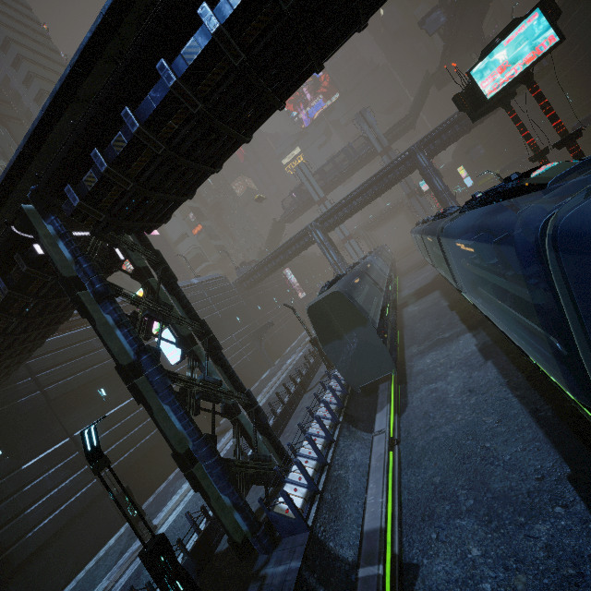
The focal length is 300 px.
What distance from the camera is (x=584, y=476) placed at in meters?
6.35

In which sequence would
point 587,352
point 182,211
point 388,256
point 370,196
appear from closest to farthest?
point 587,352, point 370,196, point 388,256, point 182,211

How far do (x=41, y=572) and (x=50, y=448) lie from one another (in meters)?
5.45

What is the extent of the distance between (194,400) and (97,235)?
19.9 feet

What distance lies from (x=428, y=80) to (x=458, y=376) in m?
56.8

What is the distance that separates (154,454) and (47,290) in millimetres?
15384

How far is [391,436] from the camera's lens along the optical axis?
11211 millimetres

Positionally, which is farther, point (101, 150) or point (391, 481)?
point (391, 481)

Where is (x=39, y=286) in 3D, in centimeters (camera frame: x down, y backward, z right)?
(-28, -951, -825)

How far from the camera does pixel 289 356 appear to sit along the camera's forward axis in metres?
35.5

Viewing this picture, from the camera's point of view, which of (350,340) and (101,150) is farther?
(350,340)

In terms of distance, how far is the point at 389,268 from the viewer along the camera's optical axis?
120ft

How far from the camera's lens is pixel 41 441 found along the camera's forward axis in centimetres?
1605

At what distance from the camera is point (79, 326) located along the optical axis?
21234 millimetres

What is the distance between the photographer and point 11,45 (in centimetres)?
4197

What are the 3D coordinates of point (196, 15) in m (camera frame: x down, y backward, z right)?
(-5.60, -5.90, -1.98)

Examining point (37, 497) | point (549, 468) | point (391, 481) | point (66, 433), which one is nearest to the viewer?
point (549, 468)

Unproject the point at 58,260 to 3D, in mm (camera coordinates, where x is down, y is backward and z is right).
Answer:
(-990, -8445, -6769)

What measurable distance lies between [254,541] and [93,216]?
9.95 m

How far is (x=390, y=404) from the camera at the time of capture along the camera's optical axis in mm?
12422

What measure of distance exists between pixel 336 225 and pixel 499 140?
98.2 feet

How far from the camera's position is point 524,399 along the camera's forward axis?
930 cm

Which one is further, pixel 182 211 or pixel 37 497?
pixel 182 211
